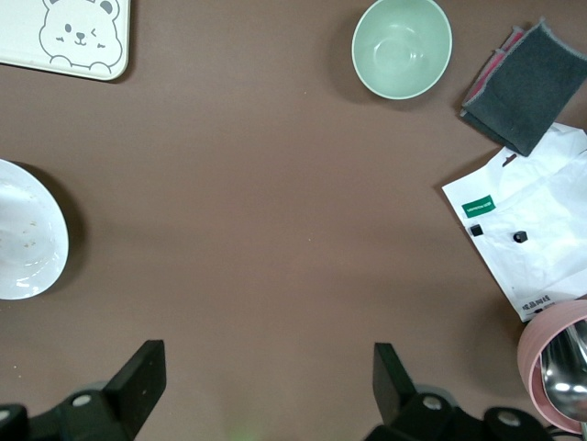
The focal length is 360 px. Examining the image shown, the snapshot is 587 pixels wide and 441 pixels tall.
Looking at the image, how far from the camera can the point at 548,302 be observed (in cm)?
54.6

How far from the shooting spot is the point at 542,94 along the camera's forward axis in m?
0.47

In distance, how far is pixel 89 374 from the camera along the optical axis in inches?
24.75

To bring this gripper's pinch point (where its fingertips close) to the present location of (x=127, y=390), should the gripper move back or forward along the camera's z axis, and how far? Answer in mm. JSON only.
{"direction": "back", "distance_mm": 48}

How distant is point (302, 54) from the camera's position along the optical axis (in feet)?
1.59

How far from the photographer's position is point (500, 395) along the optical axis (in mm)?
601

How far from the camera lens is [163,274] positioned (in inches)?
22.60

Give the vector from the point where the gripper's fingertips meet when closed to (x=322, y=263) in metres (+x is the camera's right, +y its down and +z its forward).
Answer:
(0.052, 0.005, 0.393)

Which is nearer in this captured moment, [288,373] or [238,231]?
[238,231]

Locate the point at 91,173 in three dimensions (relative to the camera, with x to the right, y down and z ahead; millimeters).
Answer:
(-312, -74, 538)

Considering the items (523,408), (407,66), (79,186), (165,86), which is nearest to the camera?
(407,66)

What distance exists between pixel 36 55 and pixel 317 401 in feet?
2.27

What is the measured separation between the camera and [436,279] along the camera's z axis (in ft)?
1.82

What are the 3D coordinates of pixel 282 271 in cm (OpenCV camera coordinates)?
(-2.2, 7.8, 56.3)

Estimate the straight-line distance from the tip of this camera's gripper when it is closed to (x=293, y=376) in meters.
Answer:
0.49

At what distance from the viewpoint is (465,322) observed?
57.0 cm

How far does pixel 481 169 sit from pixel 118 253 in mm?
564

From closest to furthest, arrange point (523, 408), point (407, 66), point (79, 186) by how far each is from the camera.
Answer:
point (407, 66) → point (79, 186) → point (523, 408)

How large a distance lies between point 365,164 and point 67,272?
0.51 m

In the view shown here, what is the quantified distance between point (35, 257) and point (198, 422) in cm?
39.9

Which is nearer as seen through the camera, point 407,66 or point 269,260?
point 407,66

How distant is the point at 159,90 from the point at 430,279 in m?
0.49

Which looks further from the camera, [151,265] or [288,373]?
[288,373]

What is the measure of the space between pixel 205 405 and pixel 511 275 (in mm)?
560

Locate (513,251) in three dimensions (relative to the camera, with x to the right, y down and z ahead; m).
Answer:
(0.328, 0.044, 0.531)

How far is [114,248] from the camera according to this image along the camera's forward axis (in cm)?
56.7

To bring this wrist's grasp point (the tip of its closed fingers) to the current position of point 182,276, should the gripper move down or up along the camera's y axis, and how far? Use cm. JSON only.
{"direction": "down", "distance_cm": 2.7}
